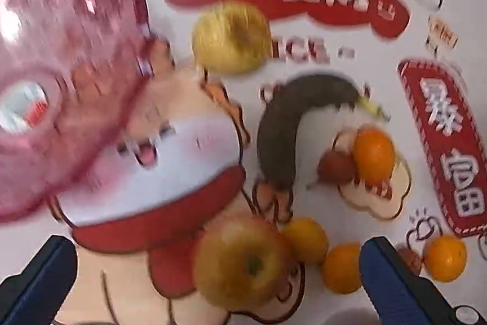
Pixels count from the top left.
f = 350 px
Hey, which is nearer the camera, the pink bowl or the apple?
The apple

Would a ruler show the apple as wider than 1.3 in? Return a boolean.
True

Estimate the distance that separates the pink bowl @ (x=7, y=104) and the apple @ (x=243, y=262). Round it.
10 in

